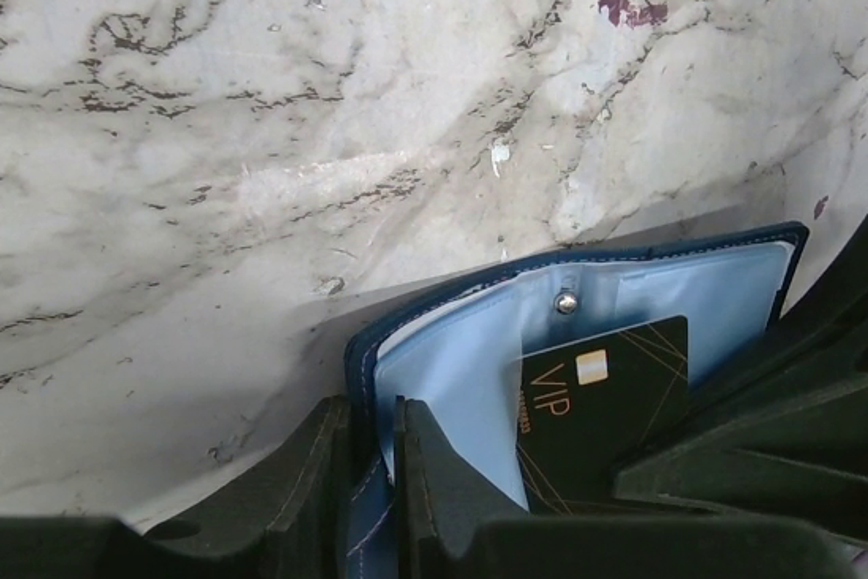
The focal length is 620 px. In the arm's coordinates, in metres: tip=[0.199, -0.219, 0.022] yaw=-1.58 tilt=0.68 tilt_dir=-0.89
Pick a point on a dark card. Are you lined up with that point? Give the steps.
Dark card: pixel (603, 407)
Spot straight below the gripper: (374, 413)
Gap right in the image: about 0.075 m
Gap up in the image: about -0.020 m
Image right, in the arm's axes = (cos(yaw), sin(yaw)) = (cos(-1.58), sin(-1.58)) = (-0.009, -1.000)
Image up, in the arm's axes = (-sin(yaw), cos(yaw)) = (1.000, -0.009)
Move = gap right * image right + gap up * image up = 0.075 * (-0.009, -1.000) + (-0.020) * (1.000, -0.009) = (-0.021, -0.075) m
New position = tip + move = (0.199, -0.219) + (-0.021, -0.075) = (0.178, -0.294) m
Length of the move = sqrt((-0.021)^2 + (-0.075)^2) = 0.078 m
Lined up (within 0.02 m)? 0.078 >= 0.02, so no
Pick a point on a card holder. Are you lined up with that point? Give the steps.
Card holder: pixel (460, 359)
Spot straight below the gripper: (374, 413)
Gap right in the image: about 0.027 m
Gap up in the image: about 0.006 m
Image right, in the arm's axes = (cos(yaw), sin(yaw)) = (cos(-1.58), sin(-1.58)) = (-0.009, -1.000)
Image up, in the arm's axes = (-sin(yaw), cos(yaw)) = (1.000, -0.009)
Move = gap right * image right + gap up * image up = 0.027 * (-0.009, -1.000) + 0.006 * (1.000, -0.009) = (0.006, -0.027) m
New position = tip + move = (0.199, -0.219) + (0.006, -0.027) = (0.205, -0.246) m
Length of the move = sqrt(0.006^2 + (-0.027)^2) = 0.028 m
Lined up (within 0.02 m)? 0.028 >= 0.02, so no
